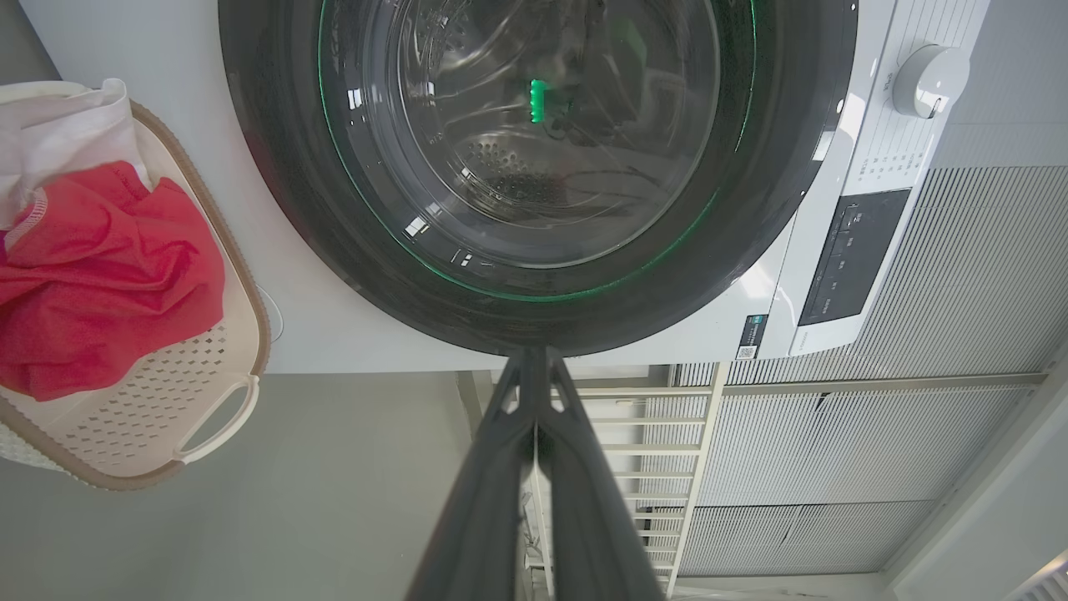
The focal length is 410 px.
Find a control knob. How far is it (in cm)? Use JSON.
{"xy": [929, 78], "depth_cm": 32.8}
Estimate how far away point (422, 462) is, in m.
1.276
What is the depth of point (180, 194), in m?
0.359
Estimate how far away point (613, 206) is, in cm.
39.7
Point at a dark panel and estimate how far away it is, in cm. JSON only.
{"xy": [851, 255], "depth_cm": 43.7}
